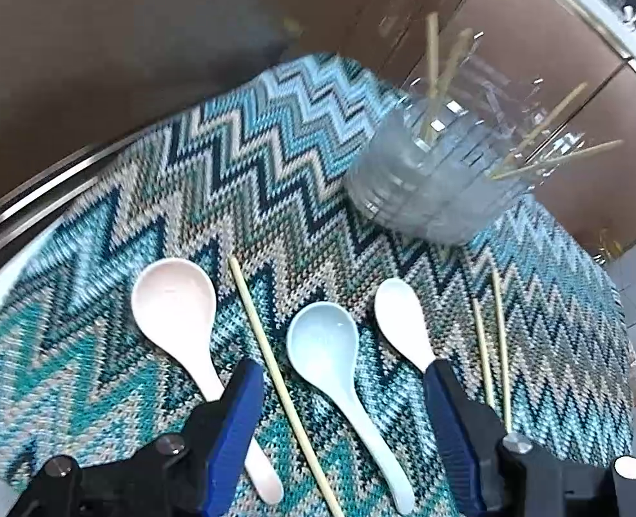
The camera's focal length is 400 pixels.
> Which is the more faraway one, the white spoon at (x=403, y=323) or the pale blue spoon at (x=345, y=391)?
The white spoon.
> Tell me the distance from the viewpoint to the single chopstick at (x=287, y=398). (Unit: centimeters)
22.4 centimeters.
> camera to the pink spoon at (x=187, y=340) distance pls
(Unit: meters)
0.214 meters.
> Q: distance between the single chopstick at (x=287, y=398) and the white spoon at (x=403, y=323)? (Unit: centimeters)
10.6 centimeters.
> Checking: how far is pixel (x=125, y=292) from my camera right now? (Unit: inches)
8.6 inches.
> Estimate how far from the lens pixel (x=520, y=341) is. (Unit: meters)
0.341 meters.
